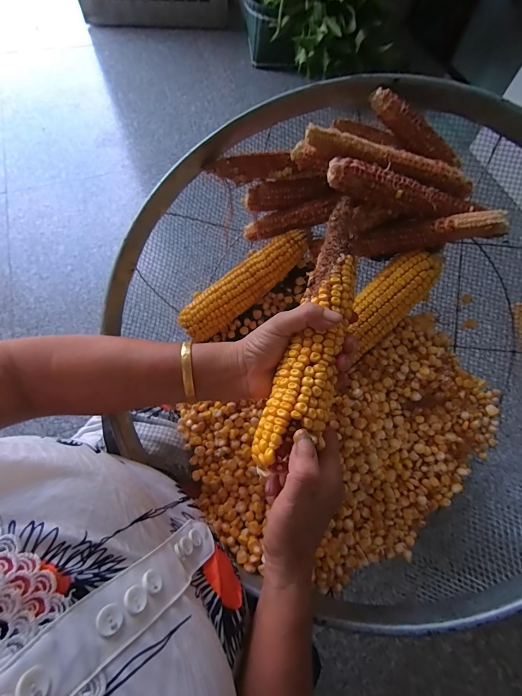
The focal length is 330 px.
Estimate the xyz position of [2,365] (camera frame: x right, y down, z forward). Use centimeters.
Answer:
(-21.3, 1.4, 26.8)

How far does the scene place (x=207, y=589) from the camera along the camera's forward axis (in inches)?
9.57

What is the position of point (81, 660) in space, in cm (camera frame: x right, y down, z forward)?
(-8.4, 14.6, 15.2)

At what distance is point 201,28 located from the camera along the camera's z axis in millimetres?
1384

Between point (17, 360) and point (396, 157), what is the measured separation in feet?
1.313

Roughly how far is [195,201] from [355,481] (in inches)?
14.43

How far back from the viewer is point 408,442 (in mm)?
354

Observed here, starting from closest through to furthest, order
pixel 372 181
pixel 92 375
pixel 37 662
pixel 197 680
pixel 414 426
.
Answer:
pixel 37 662 < pixel 197 680 < pixel 92 375 < pixel 372 181 < pixel 414 426

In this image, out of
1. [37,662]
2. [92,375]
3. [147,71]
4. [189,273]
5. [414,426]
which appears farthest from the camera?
[147,71]

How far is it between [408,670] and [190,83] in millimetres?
1798

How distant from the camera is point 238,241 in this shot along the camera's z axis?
43.2cm

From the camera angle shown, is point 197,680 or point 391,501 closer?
point 197,680

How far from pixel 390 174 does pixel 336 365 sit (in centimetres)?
20.1

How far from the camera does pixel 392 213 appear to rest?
0.351 meters

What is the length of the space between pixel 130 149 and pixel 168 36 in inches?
26.28

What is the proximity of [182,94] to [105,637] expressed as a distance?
1.542 meters

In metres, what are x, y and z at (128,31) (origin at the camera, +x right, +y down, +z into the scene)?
(-0.542, -1.287, 1.326)

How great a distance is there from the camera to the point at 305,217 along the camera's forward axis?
1.266ft

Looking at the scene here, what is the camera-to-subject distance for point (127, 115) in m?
1.149

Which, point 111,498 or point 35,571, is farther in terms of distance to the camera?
point 111,498

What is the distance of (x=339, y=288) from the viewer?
28.7cm

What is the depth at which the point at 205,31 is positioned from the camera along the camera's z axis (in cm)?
138.2
